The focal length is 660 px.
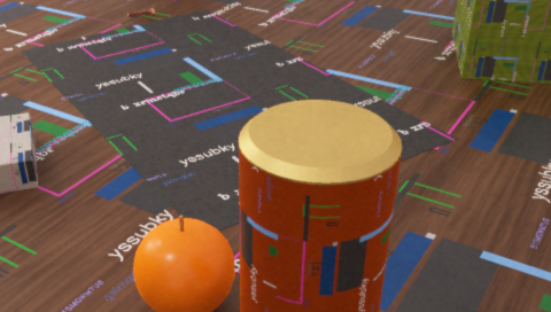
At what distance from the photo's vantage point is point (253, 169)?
0.262 meters

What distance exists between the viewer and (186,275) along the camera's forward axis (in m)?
0.365

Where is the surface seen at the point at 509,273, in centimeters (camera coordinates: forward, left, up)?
(44.5, -14.8, -7.6)

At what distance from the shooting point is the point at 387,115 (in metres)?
0.633

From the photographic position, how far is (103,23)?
85.0 cm

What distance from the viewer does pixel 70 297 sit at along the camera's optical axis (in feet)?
1.341

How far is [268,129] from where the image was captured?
0.908 ft

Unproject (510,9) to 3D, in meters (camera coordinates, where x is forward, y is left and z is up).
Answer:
(0.663, -0.220, 0.138)

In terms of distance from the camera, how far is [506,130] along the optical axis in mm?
612

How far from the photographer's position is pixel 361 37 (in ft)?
2.649

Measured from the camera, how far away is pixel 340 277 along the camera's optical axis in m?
0.275

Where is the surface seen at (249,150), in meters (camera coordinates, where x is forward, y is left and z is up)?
(0.265, 0.010, 0.002)
